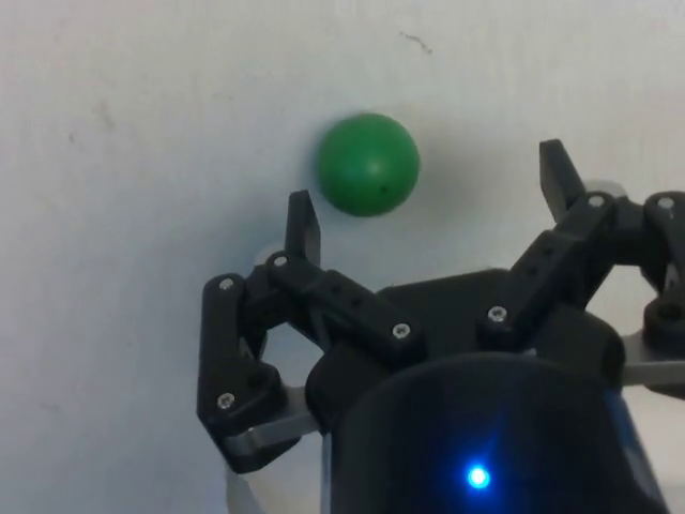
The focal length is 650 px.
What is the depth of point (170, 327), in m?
0.335
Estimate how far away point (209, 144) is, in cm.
28.2
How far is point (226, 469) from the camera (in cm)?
40.5
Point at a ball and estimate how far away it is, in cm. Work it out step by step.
Location: (369, 165)
Edge pixels: (317, 180), (418, 149)
Span in pixels = sqrt((418 - 317)^2 + (180 - 149)^2) = 106 px
Actual span ≈ 4.3 cm
Depth = focal length * actual span / span in pixels = 650 * 4.3 / 106 = 26.4 cm
